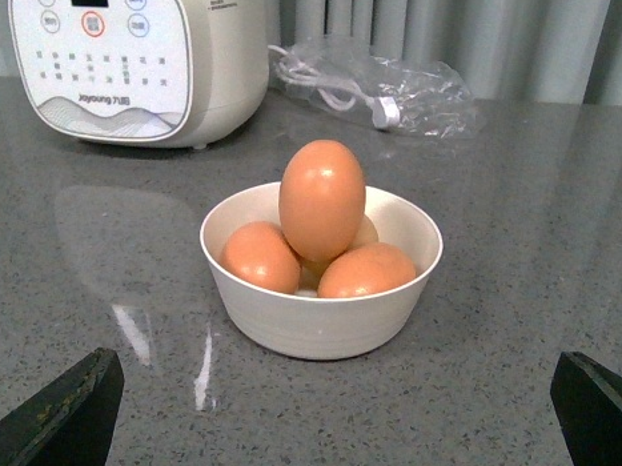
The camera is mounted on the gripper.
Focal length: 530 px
The spot at (564, 64) has a depth from the camera of 66.3 centimetres.
In the comparison between the spot at (131, 61) and the spot at (497, 57), the closer to the camera is the spot at (131, 61).
The spot at (552, 32) sits 65.4 centimetres from the camera.
